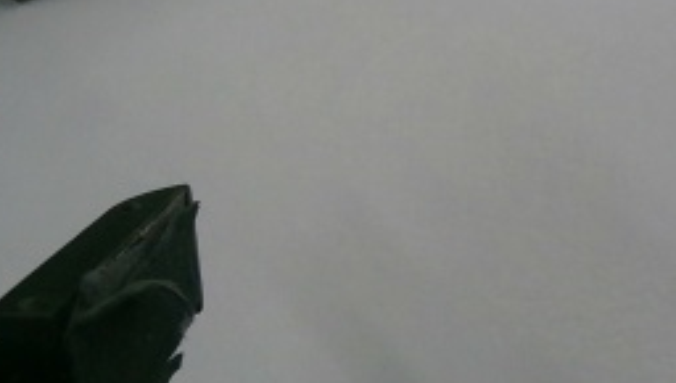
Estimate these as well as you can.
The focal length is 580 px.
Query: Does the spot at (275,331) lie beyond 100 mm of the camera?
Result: Yes.
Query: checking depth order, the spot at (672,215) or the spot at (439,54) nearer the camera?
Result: The spot at (672,215) is closest.
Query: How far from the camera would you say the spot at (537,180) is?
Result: 217 mm or so.
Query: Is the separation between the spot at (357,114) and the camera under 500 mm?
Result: Yes.
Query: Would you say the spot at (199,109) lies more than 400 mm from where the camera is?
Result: No.
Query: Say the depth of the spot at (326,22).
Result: The spot at (326,22) sits about 284 mm away.
